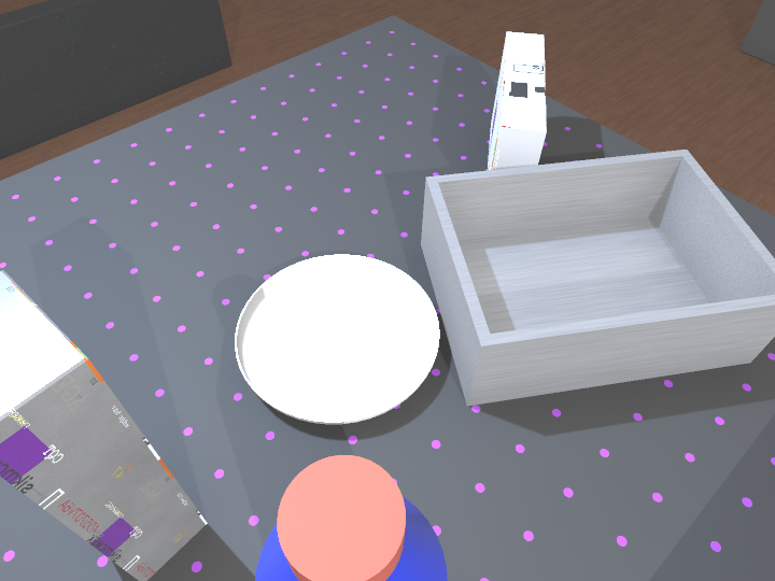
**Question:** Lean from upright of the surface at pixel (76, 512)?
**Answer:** 0 deg

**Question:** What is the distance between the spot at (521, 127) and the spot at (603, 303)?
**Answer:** 13.4cm

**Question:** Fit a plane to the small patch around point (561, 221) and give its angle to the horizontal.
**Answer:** 90 deg

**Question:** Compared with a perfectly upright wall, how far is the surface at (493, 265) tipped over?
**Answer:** 90 deg

